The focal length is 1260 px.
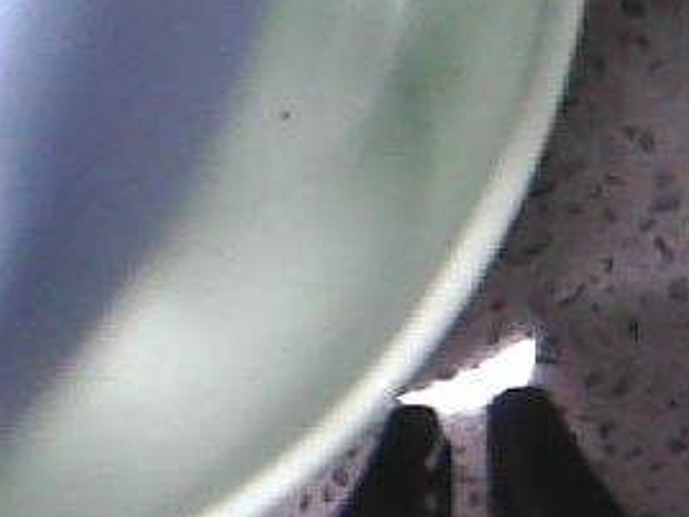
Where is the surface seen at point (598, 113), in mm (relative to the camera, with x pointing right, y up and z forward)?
(31, 17, 150)

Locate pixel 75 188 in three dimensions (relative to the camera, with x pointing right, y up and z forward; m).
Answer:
(-0.029, 0.008, 0.138)

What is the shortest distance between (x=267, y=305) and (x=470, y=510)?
0.037 m

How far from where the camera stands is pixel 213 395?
0.451 ft

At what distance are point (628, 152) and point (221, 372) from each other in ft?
0.178

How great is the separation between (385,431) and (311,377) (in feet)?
0.057

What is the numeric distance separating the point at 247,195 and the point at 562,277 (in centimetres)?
4.0

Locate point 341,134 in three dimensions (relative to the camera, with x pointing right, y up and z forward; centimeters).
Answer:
(0.0, 1.5, 15.3)

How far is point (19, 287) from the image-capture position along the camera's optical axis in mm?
132

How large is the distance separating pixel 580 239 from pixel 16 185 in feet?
0.214

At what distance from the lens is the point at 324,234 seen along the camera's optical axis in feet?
0.487

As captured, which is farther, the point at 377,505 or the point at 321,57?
the point at 321,57

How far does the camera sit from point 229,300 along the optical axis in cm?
15.0

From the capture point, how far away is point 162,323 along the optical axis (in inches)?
5.94

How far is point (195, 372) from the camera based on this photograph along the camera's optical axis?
5.61 inches

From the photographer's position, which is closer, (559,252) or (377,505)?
(377,505)

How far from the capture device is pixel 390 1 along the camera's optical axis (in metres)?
0.152

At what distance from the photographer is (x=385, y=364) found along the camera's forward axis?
0.102 meters

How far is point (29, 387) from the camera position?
138mm
